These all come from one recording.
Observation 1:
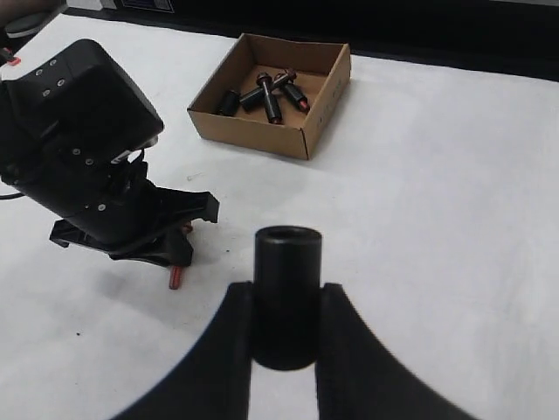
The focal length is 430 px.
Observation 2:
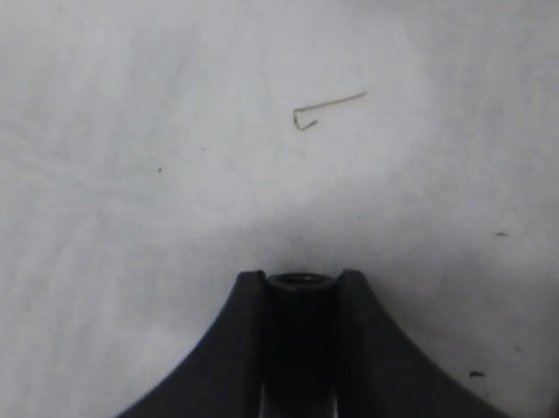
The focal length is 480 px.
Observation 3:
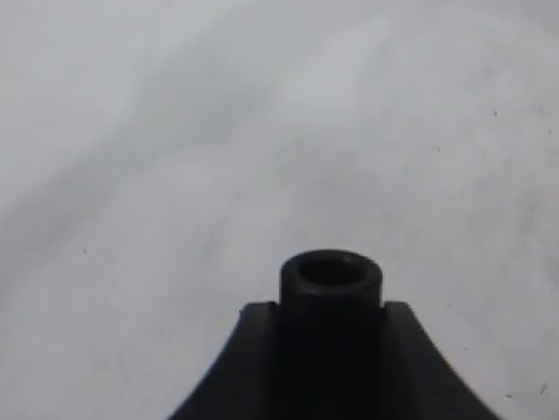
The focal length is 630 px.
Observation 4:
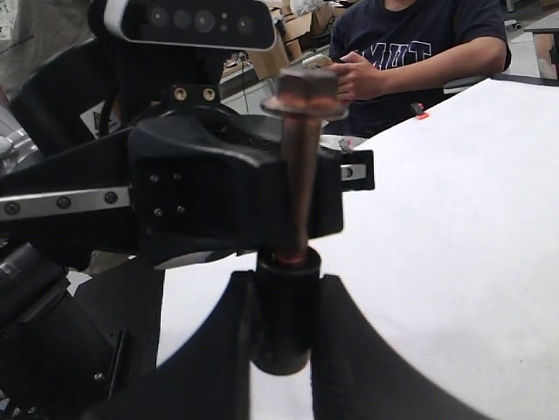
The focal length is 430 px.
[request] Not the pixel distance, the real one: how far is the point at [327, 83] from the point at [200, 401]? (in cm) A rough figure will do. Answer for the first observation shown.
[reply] 47
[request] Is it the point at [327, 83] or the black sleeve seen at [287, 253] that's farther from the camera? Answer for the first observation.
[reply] point at [327, 83]
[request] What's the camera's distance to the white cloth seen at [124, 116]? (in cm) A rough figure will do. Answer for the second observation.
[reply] 13
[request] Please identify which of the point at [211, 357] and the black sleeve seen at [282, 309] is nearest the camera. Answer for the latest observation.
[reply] point at [211, 357]
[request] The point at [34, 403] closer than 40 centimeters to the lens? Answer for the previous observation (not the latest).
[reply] Yes.
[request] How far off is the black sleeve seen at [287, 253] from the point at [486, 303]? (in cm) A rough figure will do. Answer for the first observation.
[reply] 33
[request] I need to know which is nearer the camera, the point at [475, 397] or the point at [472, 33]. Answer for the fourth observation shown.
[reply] point at [475, 397]
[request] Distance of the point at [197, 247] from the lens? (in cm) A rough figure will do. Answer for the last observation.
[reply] 15
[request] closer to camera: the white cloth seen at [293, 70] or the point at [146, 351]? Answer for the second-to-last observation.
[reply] point at [146, 351]
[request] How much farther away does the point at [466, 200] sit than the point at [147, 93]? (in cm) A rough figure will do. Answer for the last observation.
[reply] 26
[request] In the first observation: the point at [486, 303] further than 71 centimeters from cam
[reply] No.
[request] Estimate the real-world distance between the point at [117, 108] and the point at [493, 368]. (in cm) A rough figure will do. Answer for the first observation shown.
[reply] 34
